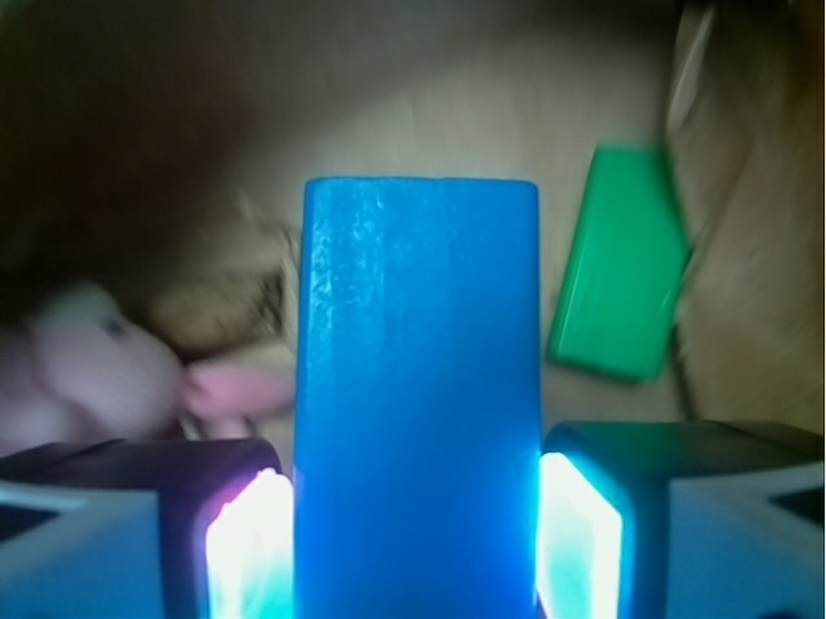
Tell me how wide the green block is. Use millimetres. About 28 millimetres.
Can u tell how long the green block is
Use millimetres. About 63 millimetres.
